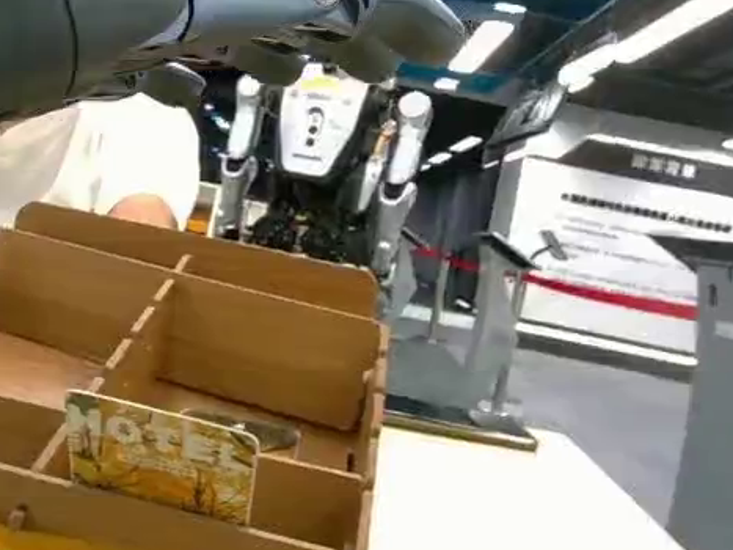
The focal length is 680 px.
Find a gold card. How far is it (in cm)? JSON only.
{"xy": [162, 454], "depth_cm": 16.5}
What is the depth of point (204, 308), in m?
0.307
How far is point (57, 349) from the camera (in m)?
0.328
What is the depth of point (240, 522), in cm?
17.0
